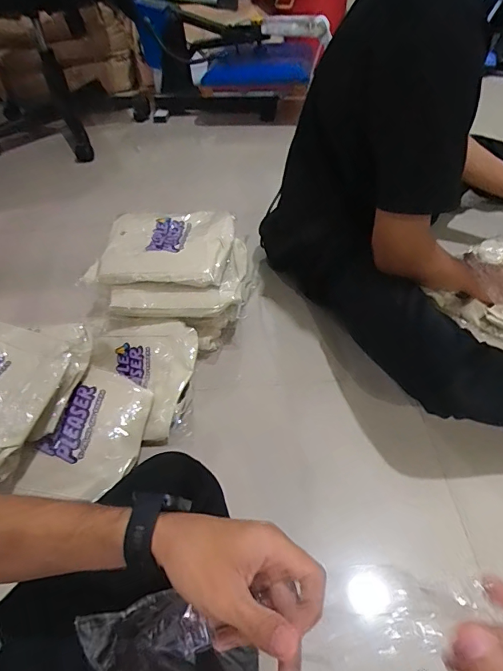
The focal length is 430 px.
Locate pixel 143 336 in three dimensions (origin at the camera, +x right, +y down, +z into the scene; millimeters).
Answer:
(-207, 2, 823)

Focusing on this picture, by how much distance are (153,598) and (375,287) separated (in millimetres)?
621

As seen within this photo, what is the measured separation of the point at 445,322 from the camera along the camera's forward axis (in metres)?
0.656

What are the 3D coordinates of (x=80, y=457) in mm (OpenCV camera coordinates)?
(-263, 188, 662)

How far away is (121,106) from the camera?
1.839 m

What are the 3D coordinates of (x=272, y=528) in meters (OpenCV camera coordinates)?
(0.015, 0.143, 0.319)

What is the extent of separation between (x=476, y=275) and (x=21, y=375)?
81.1cm

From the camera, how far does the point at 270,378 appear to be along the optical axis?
82.7cm

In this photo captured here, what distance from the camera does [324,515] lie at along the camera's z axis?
0.676 metres

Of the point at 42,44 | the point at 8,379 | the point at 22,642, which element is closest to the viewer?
the point at 22,642

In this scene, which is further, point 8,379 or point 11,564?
point 8,379

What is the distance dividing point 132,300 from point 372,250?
0.450m

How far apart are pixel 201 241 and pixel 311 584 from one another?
25.83 inches

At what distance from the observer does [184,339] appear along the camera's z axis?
0.795 meters

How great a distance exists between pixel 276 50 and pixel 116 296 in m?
1.441

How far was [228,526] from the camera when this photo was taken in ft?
1.058

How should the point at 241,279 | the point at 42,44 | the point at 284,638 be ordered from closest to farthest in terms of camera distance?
1. the point at 284,638
2. the point at 241,279
3. the point at 42,44

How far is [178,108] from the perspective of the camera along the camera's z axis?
1741mm

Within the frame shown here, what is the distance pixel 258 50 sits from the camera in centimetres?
170.5

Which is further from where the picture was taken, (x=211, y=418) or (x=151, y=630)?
(x=211, y=418)

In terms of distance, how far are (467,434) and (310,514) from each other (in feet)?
0.978

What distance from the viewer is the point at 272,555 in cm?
30.7
